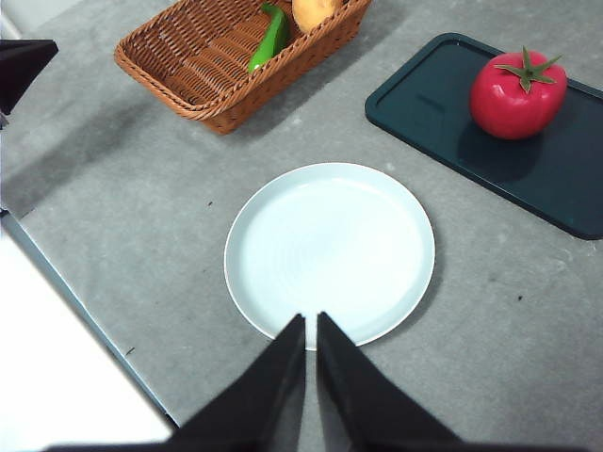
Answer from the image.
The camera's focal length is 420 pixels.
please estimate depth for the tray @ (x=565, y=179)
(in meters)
0.386 m
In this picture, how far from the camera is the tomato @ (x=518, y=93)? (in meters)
0.369 m
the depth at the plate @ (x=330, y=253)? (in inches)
15.2 in
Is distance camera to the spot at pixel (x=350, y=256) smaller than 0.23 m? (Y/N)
N
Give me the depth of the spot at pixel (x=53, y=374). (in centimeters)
37.1 cm
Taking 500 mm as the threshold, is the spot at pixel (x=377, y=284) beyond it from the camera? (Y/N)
N
